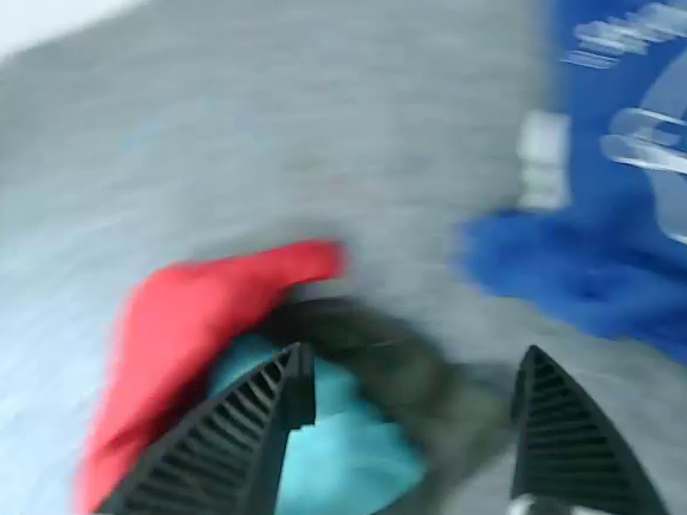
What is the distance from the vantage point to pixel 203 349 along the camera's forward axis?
0.291 m

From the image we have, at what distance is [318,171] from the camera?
1.156 feet

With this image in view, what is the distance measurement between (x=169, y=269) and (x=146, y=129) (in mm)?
143

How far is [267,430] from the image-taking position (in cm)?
10.0

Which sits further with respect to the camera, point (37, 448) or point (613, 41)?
point (37, 448)

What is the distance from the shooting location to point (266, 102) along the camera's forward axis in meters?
0.376

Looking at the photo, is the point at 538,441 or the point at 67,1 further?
the point at 67,1

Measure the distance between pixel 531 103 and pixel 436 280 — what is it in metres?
0.116

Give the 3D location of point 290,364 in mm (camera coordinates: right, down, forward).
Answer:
(-12, 24, 119)

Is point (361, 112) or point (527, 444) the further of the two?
point (361, 112)

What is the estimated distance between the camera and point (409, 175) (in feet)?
1.079

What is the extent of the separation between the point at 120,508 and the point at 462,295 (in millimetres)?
248

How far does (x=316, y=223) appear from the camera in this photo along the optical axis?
0.347 metres

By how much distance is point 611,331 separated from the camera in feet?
0.856

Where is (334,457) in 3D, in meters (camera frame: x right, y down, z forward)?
(-0.004, 0.089, 0.235)

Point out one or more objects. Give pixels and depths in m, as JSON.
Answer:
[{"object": "teal shirt", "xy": [354, 445], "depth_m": 0.236}, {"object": "red shirt", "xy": [195, 315], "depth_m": 0.295}, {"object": "dark shirt", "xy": [436, 391], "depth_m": 0.287}]

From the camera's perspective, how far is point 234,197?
14.70 inches

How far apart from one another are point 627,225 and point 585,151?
4.5cm
